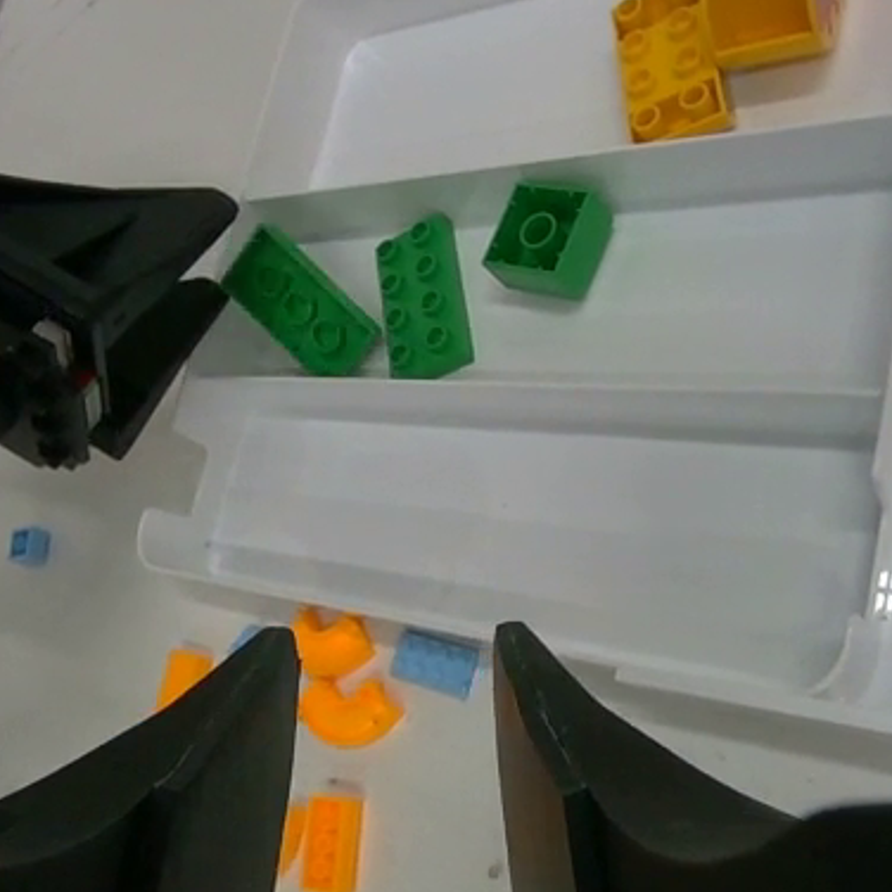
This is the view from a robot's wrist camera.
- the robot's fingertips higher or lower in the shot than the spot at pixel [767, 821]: higher
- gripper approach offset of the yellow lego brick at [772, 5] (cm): 21.3
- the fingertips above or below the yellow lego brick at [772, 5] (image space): below
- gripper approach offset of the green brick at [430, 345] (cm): 18.5
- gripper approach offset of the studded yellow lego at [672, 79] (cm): 22.3
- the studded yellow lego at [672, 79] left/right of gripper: right
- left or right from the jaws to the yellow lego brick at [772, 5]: right
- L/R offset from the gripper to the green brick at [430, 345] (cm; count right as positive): 0.8
